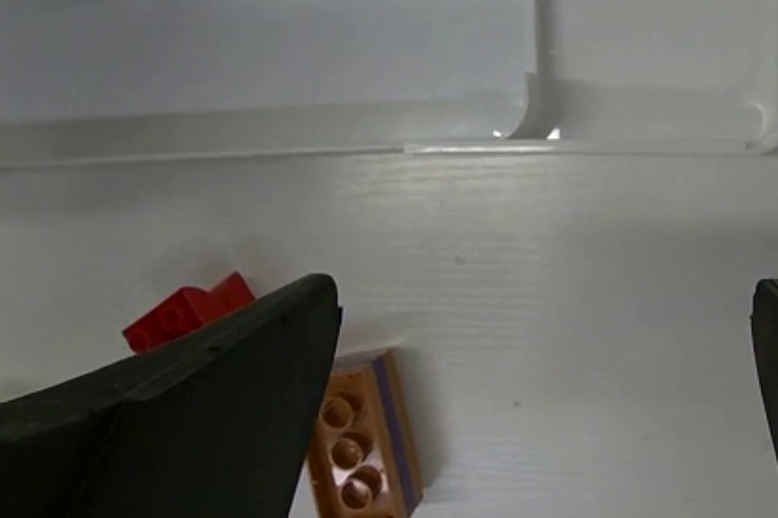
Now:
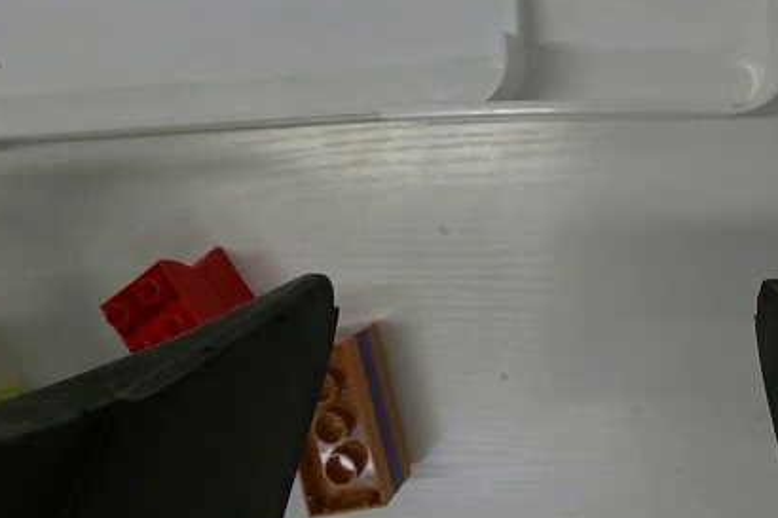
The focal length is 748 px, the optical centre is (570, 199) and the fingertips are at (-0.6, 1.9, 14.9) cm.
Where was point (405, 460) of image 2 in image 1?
[417, 484]
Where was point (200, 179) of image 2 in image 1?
[220, 207]
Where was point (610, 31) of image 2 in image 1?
[626, 70]
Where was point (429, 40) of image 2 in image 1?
[450, 76]
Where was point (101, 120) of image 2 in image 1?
[123, 148]
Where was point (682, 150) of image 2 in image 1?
[695, 186]
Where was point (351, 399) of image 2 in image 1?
[367, 424]
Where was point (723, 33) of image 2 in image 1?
[735, 73]
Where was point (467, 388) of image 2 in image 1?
[479, 414]
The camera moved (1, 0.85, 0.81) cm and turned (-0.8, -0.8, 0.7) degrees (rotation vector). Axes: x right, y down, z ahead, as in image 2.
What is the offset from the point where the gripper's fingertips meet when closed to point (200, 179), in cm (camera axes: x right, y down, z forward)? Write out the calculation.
In image 1: (220, 207)
Lens distortion: small
With the camera's turn undone = (220, 207) rotated by (0.8, 0.8, -0.7) degrees = (233, 201)
Shift in x = 233 - 200 = 33 px
Pixels from centre = 233 - 570 = -337 px
Depth = (focal length × move right - pixels from centre × move ahead) / shift = (748 × 1 - (-337) × 0.81) / 33 = (748 - (-272.97)) / 33 = 1020.97 / 33 = 30.9 cm
Right of the camera ≈ -15.5 cm
Down from the camera ≈ -0.8 cm
From the fingertips = (right, down, depth) - fingertips = (-15.5, -0.8, 30.9) - (-0.6, 1.9, 14.9) = (-14.9, -2.7, 16.0) cm
Between the fingers? no
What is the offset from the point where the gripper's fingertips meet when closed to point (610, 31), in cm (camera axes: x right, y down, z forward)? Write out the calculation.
In image 1: (626, 70)
Lens distortion: small
With the camera's turn undone = (626, 70) rotated by (0.8, 0.8, -0.7) degrees = (635, 58)
Shift in y = 58 - 31 = 27 px
Pixels from centre = 58 - 199 = -141 px
Depth = (focal length × move down - pixels from centre × move ahead) / shift = (748 × 0.85 - (-141) × 0.81) / 27 = (635.8 - (-114.21)) / 27 = 750.01 / 27 = 27.8 cm
Right of the camera = (x - centre x) × depth / focal length = (610 - 570) × 27.8 / 748 = 1.5 cm
Down from the camera = (y - centre y) × depth / focal length = (31 - 199) × 27.8 / 748 = -6.2 cm
From the fingertips = (right, down, depth) - fingertips = (1.5, -6.2, 27.8) - (-0.6, 1.9, 14.9) = (2.1, -8.1, 12.9) cm
Between the fingers? no
